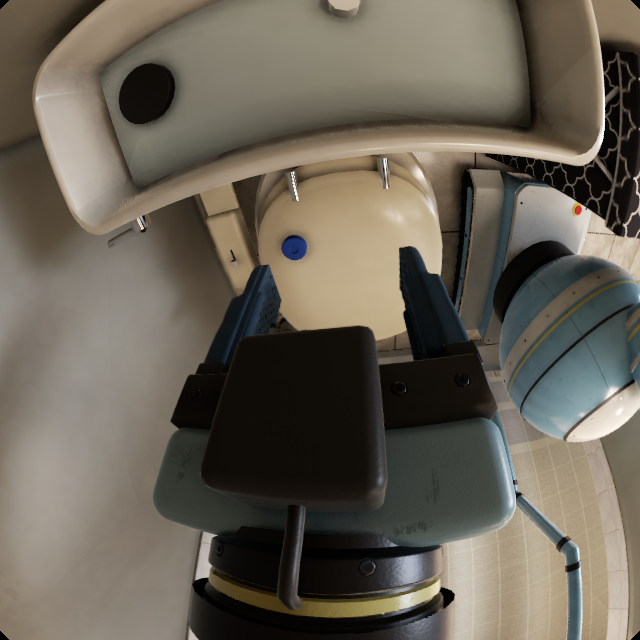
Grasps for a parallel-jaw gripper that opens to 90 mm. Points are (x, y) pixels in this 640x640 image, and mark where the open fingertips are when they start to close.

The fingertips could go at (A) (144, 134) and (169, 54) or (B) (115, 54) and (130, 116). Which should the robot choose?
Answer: A

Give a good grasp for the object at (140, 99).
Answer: [[137, 128], [162, 58]]

